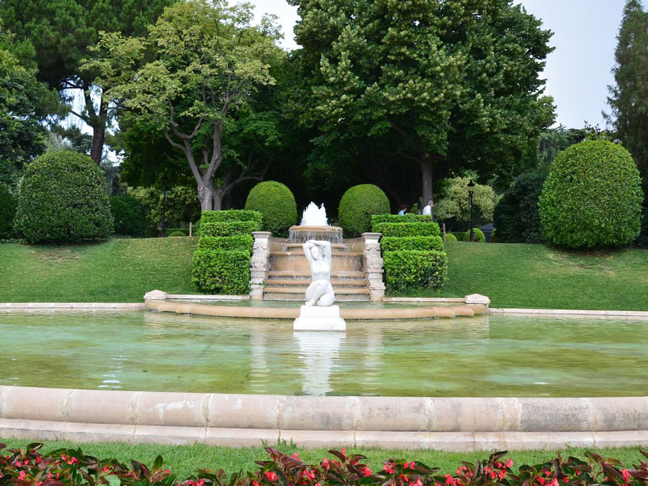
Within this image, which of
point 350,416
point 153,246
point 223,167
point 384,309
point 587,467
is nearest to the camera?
point 587,467

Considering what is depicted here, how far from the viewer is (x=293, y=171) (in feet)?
122

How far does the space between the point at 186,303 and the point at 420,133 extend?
1441 cm

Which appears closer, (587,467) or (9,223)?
(587,467)

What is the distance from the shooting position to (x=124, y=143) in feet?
127

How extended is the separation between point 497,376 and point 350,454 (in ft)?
11.3

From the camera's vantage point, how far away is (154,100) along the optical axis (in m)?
29.2

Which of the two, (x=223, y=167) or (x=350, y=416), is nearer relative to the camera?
(x=350, y=416)

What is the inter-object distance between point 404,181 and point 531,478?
3302cm

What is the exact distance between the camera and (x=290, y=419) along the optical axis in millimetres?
4764

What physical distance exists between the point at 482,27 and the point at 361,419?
26423 millimetres

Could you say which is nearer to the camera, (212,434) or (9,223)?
(212,434)

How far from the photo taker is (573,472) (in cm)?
362

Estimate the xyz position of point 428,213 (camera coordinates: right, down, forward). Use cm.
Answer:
(432, -123, 2493)

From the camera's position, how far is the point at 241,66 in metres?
29.2

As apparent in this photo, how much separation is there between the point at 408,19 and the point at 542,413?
80.6 feet

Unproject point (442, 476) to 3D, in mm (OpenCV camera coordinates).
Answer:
(698, 1373, 3570)

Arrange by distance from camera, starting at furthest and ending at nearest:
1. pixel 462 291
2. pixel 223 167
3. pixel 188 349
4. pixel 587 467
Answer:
pixel 223 167, pixel 462 291, pixel 188 349, pixel 587 467

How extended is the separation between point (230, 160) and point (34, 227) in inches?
548

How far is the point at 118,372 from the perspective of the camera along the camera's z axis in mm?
6930

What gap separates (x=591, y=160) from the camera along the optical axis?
73.5 feet

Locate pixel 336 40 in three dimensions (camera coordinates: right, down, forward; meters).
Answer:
(0.56, -9.30, 27.92)

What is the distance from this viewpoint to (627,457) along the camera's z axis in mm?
4481
